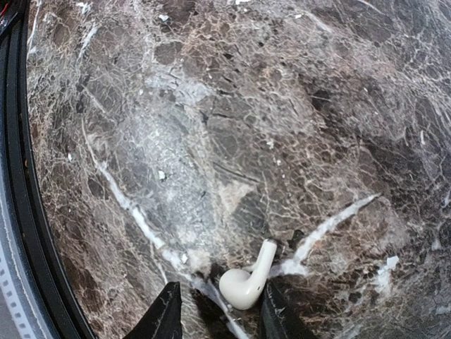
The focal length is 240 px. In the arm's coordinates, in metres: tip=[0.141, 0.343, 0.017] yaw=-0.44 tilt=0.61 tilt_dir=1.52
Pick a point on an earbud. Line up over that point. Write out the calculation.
Earbud: at (242, 287)
Spot straight below the gripper: (221, 290)
Gap right in the image ≈ 0.010 m
Gap up in the image ≈ 0.002 m
Image right, in the arm's axes = (cos(yaw), sin(yaw)) = (cos(-0.44), sin(-0.44)) = (0.905, -0.426)
Image up, in the arm's axes = (-sin(yaw), cos(yaw)) = (0.426, 0.905)
Move = gap right × image right + gap up × image up = 0.010 × (0.905, -0.426) + 0.002 × (0.426, 0.905) = (0.010, -0.002) m
Goal = tip + move = (0.141, 0.343) + (0.010, -0.002) = (0.151, 0.341) m
Length of the move = √(0.010² + (-0.002)²) = 0.010 m
Already lined up (within 0.02 m)? 0.010 < 0.02, so yes
